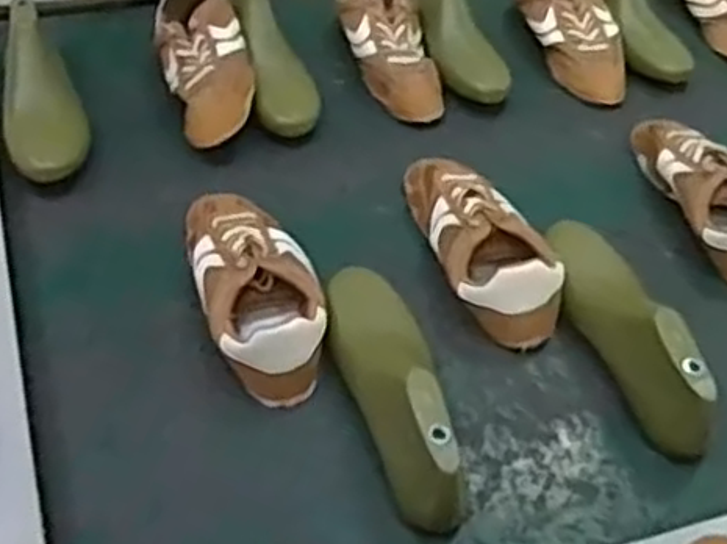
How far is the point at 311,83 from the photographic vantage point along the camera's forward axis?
1106 mm

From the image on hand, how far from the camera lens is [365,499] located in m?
0.77

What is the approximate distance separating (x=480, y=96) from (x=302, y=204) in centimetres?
26.3

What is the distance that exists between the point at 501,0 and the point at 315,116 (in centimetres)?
37.8

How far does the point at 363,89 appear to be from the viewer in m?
1.15

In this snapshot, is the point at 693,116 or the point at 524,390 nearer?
the point at 524,390

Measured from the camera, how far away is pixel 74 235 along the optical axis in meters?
0.94

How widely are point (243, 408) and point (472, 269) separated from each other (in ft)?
0.83

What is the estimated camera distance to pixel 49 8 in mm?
1138

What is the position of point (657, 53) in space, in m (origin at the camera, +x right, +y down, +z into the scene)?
(0.364, -0.270, 1.209)

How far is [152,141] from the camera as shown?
3.377ft

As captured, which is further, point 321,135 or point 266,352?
point 321,135

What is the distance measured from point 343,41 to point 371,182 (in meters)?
0.24

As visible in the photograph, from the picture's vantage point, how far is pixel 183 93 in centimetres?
104.7

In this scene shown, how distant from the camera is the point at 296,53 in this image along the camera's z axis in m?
1.15

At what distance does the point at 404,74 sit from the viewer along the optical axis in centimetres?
110.8

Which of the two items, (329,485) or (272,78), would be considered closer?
(329,485)

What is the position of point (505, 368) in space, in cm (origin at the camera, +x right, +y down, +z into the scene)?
(13.0, 8.8, 89.5)

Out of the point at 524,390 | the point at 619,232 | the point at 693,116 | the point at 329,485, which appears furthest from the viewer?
the point at 693,116

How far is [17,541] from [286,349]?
0.25 meters

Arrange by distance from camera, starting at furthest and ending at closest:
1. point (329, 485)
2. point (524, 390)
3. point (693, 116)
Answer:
1. point (693, 116)
2. point (524, 390)
3. point (329, 485)

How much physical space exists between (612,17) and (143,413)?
0.77 m

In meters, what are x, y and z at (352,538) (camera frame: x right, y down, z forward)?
(-0.008, 0.202, 0.745)
